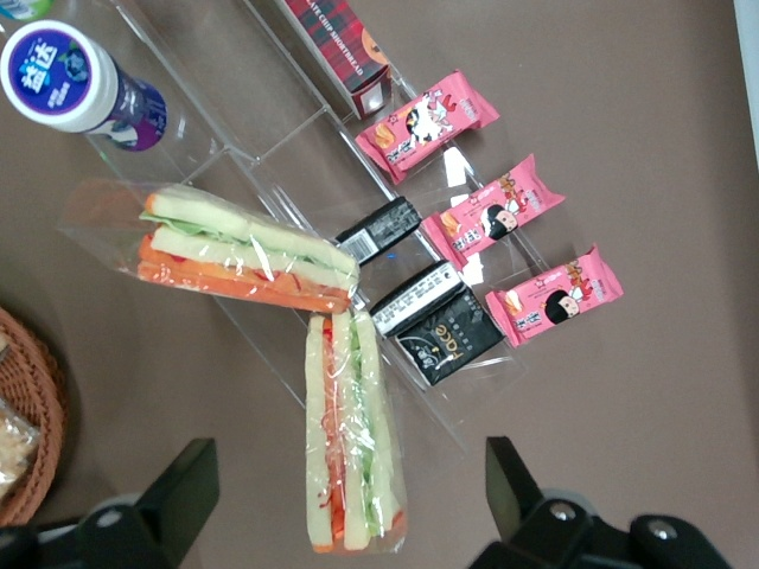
Question: What's the planar correction from the current tool axis to the black packet located at (396, 219)? Report lengths in inches.
Answer: Translate 0.7 in to the right and 3.0 in up.

Question: What's the planar correction from the current tool axis to the sandwich located at (211, 248)? Report lengths in inches.
Answer: Translate 3.3 in to the left and 2.4 in up.

Question: how far do the fingers have to go forward to get to the sandwich located at (211, 248)
Report lengths in inches.
Answer: I'd say 4.0 in.

